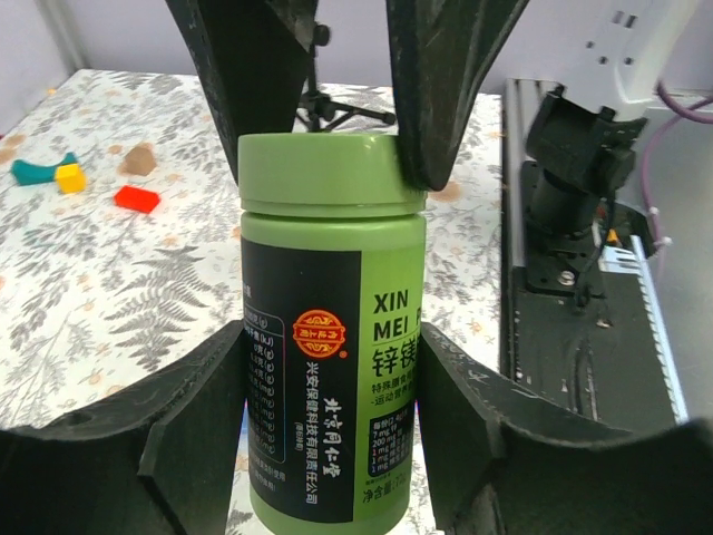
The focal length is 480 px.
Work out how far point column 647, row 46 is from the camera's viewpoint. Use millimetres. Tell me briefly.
Depth: 362 mm.
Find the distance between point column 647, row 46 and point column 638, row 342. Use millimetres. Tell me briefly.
About 241 mm.
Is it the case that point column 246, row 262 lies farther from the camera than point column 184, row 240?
nope
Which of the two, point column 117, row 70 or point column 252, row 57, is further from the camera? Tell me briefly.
Point column 117, row 70 is further away.
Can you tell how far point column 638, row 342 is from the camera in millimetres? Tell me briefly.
427 mm.
